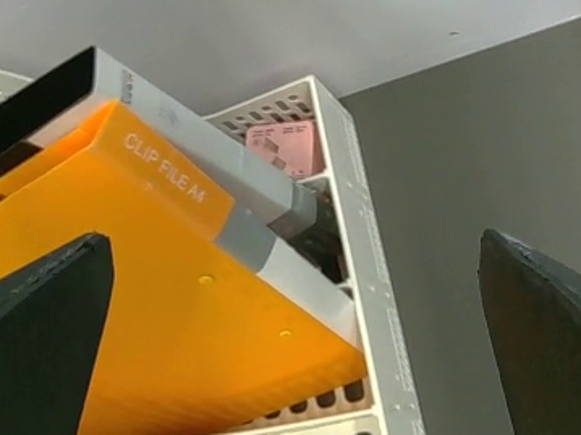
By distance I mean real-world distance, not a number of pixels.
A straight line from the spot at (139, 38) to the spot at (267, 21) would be 0.092 m long.
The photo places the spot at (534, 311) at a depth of 0.115 m.
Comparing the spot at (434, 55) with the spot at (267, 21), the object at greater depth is the spot at (434, 55).
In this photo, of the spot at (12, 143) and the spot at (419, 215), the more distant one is the spot at (419, 215).
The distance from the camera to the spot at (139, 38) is 0.442 m.
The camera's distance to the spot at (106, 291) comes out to 0.148 m.
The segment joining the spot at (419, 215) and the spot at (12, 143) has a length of 0.333 m.
